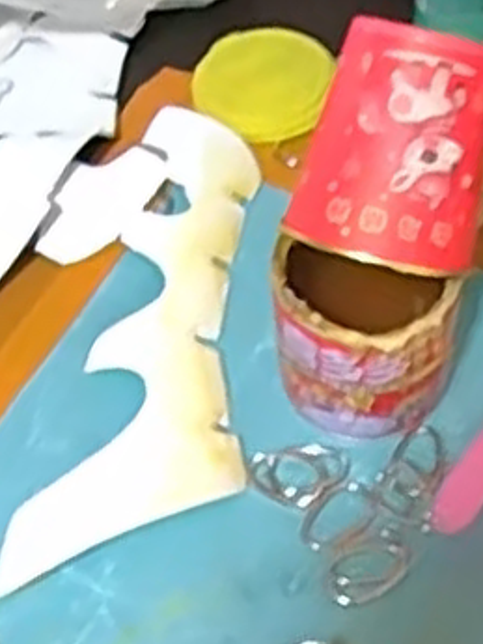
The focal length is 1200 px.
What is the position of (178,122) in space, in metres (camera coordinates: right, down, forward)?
(-0.028, -0.089, 0.529)

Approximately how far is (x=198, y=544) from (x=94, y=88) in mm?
225

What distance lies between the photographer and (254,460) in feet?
1.47

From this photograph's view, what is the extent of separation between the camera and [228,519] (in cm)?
43.4

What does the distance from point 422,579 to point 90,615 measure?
0.12m

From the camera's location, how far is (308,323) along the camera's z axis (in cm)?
40.2

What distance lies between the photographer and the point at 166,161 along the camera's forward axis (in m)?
0.52

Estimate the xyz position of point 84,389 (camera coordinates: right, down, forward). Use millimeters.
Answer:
(-61, 26, 472)

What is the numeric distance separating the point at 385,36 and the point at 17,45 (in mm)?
248

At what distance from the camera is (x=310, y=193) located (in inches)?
15.71

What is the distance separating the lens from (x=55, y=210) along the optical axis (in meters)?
0.50

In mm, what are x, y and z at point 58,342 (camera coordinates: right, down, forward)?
(-73, 8, 484)

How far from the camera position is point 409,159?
37.9 centimetres

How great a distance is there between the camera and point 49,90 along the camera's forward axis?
54.2 centimetres

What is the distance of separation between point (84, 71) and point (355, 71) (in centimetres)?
19.9

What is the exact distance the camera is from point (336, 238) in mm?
390
